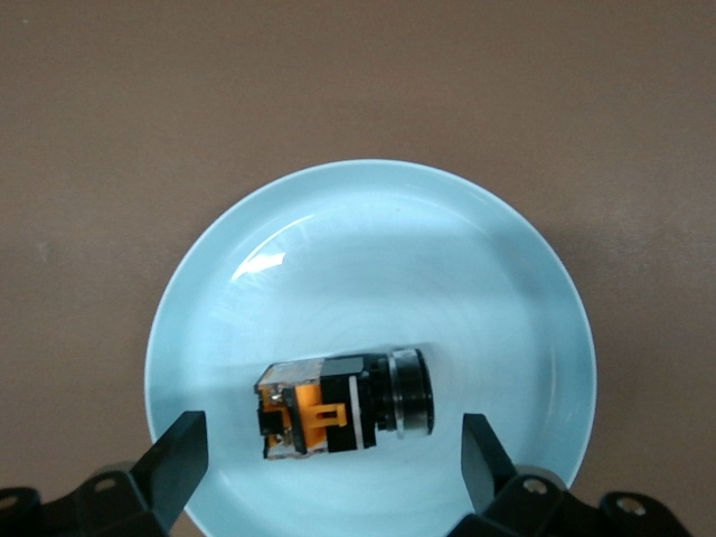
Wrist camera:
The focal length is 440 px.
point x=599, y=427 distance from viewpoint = 19.8 cm
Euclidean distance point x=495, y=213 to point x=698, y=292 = 10.6 cm
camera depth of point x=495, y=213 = 17.8 cm
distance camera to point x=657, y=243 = 19.5 cm
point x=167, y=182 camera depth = 19.3 cm
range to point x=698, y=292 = 19.6 cm
